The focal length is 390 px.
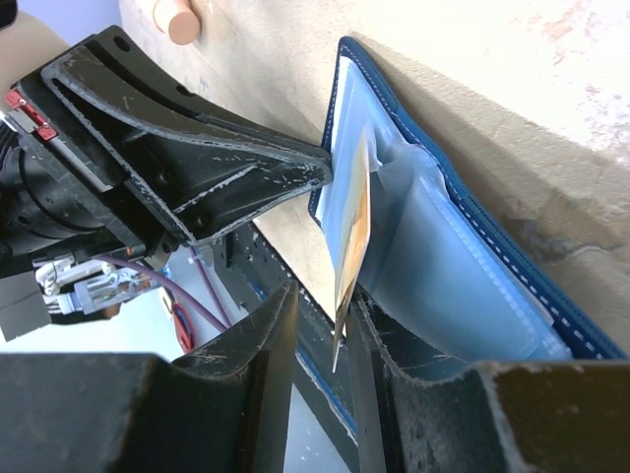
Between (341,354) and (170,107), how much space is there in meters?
0.179

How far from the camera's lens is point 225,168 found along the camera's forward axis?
18.9cm

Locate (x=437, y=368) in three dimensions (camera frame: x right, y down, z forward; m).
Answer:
(0.021, 0.023, 0.072)

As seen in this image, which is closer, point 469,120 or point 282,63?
point 469,120

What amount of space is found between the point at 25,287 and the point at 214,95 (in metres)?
1.142

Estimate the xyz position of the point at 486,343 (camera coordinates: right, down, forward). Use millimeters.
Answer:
(53, 32, 124)

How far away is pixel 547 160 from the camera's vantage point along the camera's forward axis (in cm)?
11.2

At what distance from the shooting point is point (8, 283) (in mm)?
1060

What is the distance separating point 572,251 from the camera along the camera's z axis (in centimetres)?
11.5

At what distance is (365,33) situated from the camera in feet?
0.509

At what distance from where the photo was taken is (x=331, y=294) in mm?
249

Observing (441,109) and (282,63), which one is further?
(282,63)

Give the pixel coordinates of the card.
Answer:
[353,237]

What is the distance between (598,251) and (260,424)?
4.02 inches

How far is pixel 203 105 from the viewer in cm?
18.6

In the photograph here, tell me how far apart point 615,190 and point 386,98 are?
8.2cm

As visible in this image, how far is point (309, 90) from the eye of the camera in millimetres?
199

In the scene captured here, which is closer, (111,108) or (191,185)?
(111,108)
